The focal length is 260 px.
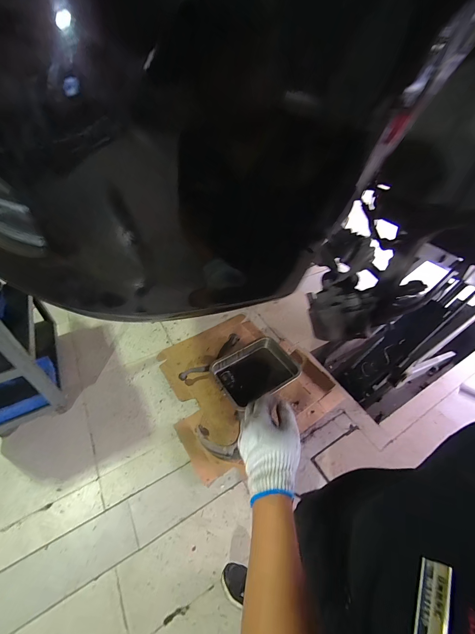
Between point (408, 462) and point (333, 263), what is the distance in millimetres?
1110

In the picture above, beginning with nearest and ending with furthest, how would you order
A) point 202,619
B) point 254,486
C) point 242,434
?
point 254,486 → point 242,434 → point 202,619

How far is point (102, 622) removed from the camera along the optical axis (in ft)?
2.993

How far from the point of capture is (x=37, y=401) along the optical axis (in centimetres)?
127.4

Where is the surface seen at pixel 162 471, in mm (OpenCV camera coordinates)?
(-354, 725, 1229)

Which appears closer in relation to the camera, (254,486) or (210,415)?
(254,486)

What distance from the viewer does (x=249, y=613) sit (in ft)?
0.869

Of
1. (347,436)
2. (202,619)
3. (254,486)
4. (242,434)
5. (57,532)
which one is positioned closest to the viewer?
(254,486)

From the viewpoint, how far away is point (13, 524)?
3.517 ft

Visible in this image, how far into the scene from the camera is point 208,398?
4.839 feet

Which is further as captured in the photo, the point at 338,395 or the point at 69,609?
the point at 338,395

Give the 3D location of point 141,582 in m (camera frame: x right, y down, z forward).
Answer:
(-0.357, 0.987, 0.975)

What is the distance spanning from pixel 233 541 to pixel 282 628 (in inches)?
40.17

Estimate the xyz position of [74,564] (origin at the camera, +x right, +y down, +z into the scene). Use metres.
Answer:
(-0.627, 0.950, 1.005)

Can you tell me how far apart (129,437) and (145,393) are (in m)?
0.237

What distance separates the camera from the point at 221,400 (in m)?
1.466

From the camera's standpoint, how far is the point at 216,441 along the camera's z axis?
130.0cm

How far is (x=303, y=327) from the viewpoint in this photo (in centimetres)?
182.5

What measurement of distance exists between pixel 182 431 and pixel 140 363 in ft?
1.718

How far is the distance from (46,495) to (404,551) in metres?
1.417

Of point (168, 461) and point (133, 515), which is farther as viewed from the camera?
point (168, 461)

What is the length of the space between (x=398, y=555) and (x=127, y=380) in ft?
4.873

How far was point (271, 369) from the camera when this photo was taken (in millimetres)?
1607
